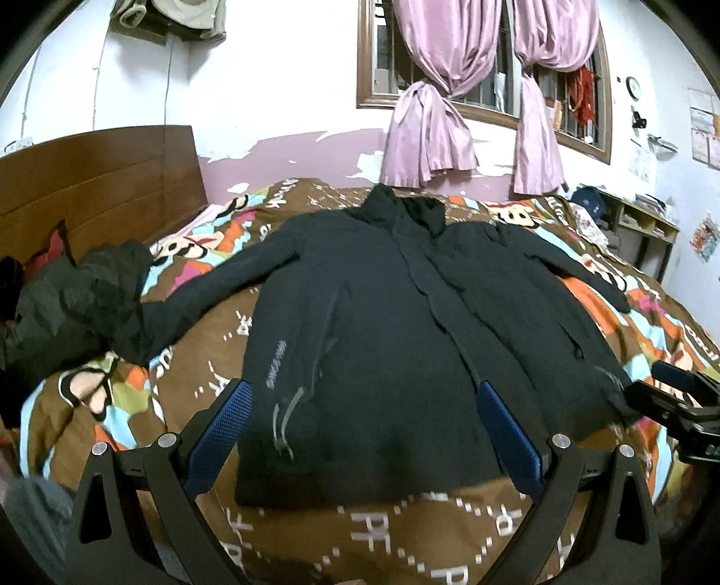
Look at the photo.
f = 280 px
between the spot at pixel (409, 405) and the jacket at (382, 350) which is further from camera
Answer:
The jacket at (382, 350).
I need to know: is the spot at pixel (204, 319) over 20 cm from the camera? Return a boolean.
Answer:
True
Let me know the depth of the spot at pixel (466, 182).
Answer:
129.5 cm.
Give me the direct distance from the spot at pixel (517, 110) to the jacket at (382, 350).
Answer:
160.5 cm.
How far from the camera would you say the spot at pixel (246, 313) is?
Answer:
32.4 cm.
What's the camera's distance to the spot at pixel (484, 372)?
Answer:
20.9 cm.
